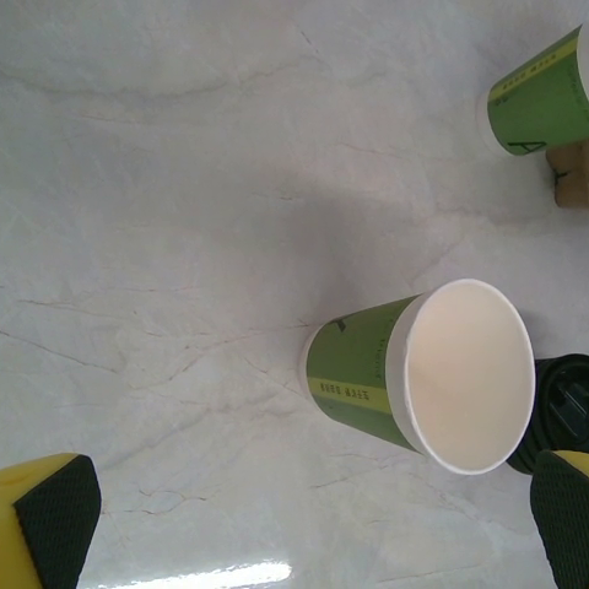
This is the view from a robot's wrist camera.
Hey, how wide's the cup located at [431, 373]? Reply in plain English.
The cup located at [431, 373] is roughly 11.2 cm across.

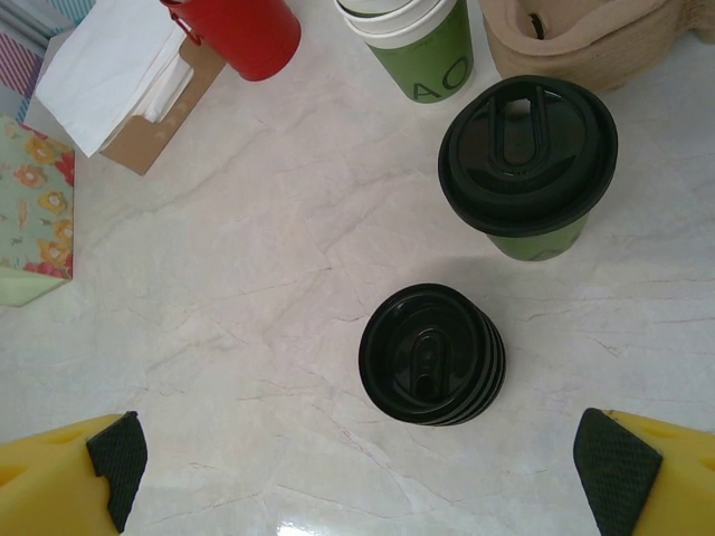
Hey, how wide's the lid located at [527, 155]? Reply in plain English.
The lid located at [527, 155] is roughly 8.6 cm across.

